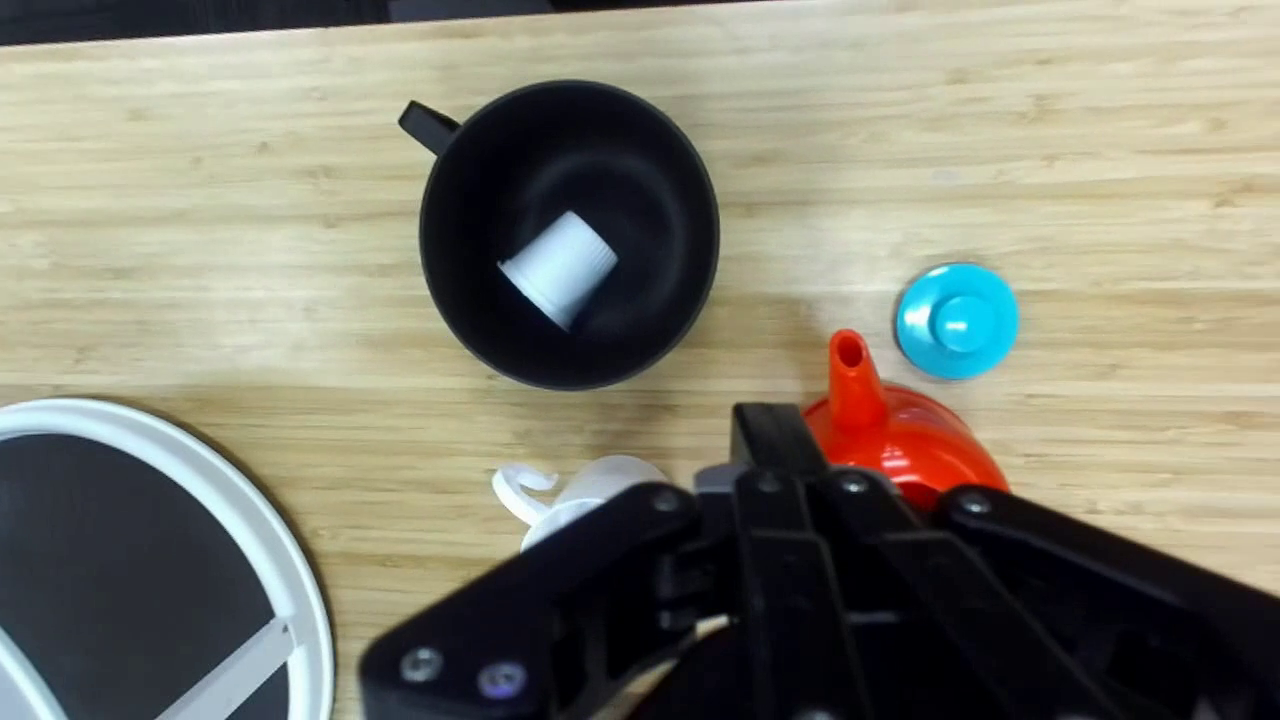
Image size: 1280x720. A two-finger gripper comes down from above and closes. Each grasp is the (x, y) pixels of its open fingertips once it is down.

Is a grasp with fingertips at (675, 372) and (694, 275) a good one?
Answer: No

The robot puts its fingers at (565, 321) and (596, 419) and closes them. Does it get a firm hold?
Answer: Yes

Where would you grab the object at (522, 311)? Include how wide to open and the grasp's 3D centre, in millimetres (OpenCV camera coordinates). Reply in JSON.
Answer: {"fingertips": [[418, 318], [528, 286]], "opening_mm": 56, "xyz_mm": [-79, -29, 344]}

